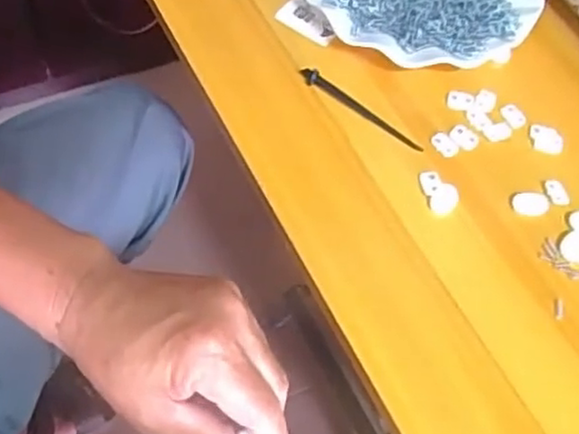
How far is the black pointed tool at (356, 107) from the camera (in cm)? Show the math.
Edge pixels: (304, 68), (418, 151)
Actual span across the line of sight: about 10.2 cm
Span in the image = sqrt((418 - 304)^2 + (151 - 68)^2) = 141 px
Focal length: about 660 px
Depth = focal length * actual span / span in the image = 660 * 10.2 / 141 = 47.7 cm
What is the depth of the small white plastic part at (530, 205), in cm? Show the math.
Edge pixels: (510, 204), (550, 204)
Actual span across the line of sight: about 2.6 cm
Span in the image = 550 - 510 = 40 px
Depth = focal length * actual span / span in the image = 660 * 2.6 / 40 = 42.9 cm
